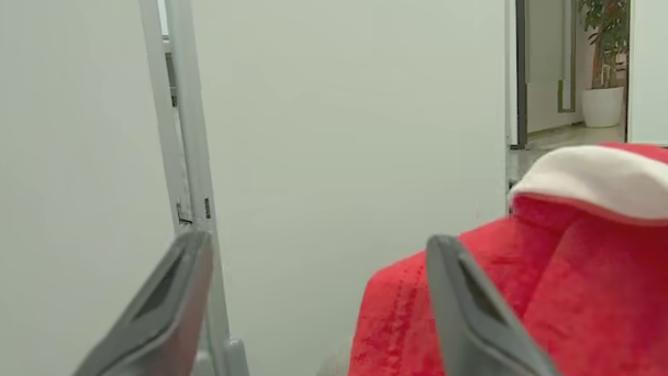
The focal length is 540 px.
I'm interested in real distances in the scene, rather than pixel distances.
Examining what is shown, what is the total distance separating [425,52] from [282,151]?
0.47m

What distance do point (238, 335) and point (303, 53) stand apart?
52.8 centimetres

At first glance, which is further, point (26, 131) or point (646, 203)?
point (26, 131)

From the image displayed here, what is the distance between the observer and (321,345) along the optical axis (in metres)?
1.08

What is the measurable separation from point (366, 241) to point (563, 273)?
1012 millimetres

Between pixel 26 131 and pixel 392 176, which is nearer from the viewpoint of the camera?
pixel 26 131

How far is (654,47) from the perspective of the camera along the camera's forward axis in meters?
3.57

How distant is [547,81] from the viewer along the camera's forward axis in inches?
176.60

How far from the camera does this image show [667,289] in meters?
0.14

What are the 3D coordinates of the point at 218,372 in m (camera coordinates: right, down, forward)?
(-0.200, 0.322, 0.912)

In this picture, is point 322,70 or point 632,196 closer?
point 632,196

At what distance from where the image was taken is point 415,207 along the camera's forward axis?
1.27 m

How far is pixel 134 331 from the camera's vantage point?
7.7 centimetres

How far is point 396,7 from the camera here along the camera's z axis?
117.4 cm

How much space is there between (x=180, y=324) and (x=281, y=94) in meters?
0.92

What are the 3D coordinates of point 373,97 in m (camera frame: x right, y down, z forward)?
(0.083, -0.188, 1.146)

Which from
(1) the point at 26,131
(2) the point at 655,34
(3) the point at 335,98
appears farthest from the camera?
(2) the point at 655,34

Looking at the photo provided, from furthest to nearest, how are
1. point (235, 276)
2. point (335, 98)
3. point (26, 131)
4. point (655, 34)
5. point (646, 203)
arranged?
point (655, 34) > point (335, 98) > point (235, 276) > point (26, 131) > point (646, 203)

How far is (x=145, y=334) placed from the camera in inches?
3.01

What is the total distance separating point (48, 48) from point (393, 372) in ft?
2.33

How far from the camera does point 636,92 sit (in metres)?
3.69

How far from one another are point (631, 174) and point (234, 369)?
2.898 feet

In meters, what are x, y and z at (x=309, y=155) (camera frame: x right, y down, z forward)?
(-0.046, -0.061, 1.033)
